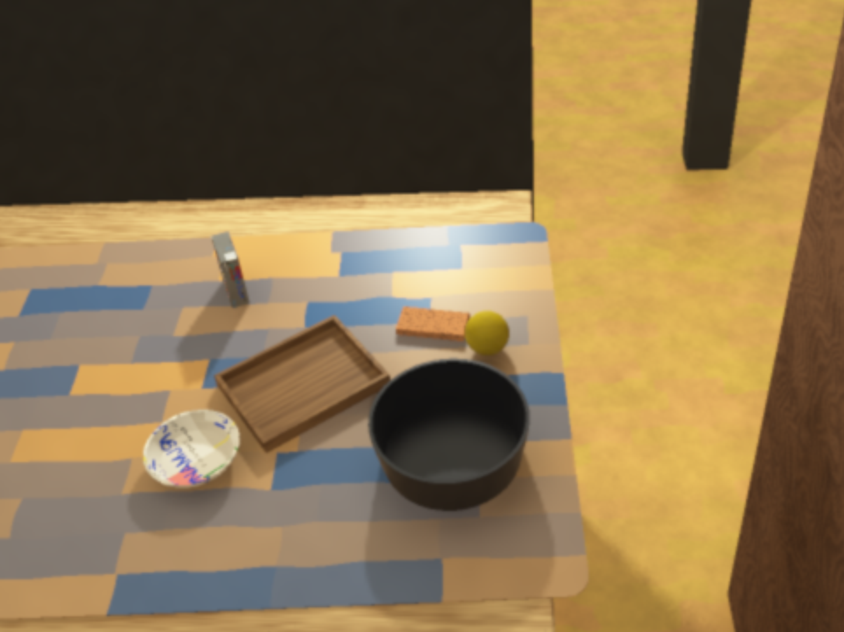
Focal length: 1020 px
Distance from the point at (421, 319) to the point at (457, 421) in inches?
4.8 in
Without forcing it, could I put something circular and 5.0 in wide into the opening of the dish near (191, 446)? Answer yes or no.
no
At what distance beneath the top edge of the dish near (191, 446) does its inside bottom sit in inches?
0.5 in
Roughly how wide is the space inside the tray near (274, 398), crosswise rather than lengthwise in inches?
3.4 in
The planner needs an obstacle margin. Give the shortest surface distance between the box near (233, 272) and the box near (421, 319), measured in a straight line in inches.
5.9 in
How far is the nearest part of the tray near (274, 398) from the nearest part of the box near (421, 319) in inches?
1.4 in
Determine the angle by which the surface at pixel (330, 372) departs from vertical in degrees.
90 degrees
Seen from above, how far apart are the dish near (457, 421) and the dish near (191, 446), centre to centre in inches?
8.3 in
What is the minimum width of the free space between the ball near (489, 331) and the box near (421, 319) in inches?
0.3 in
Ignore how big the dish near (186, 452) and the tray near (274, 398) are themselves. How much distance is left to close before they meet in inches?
0.4 in
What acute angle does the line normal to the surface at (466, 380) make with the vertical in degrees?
81 degrees
